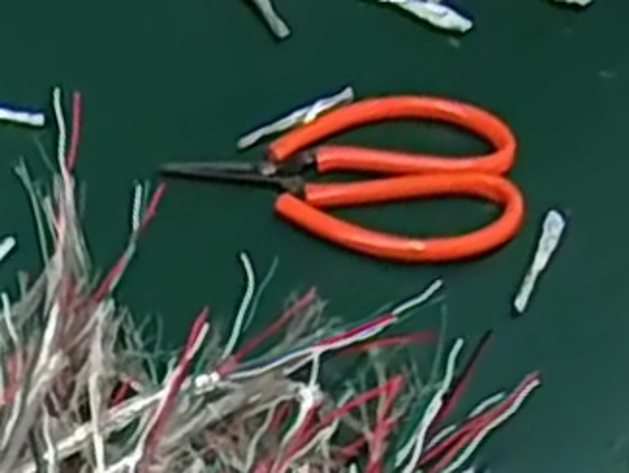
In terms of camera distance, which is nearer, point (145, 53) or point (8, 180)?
point (8, 180)

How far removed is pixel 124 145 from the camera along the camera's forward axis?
0.422 m

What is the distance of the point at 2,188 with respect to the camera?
0.400 meters

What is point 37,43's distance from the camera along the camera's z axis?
0.455 meters

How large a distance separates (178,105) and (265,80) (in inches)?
1.34

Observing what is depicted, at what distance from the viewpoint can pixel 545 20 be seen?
1.603ft

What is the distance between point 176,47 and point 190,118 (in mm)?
38

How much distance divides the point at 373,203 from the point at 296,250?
32mm

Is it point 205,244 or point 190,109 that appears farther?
point 190,109

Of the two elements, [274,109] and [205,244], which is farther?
[274,109]

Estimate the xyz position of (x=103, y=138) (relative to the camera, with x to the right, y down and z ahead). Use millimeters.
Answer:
(-71, -33, 423)

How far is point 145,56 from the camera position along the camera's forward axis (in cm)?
45.4

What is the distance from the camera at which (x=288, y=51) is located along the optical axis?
46.5 centimetres

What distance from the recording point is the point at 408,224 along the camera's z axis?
412 millimetres

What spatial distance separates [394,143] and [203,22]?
0.304ft

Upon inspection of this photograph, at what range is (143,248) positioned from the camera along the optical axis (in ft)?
1.291

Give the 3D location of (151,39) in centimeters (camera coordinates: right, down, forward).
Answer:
(-5.9, -7.1, 46.1)

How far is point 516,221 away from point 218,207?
0.096 meters

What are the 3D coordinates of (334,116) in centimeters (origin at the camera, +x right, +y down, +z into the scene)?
(0.7, -4.0, 43.0)

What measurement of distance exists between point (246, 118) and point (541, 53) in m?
0.119

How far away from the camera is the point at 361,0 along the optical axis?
487 millimetres
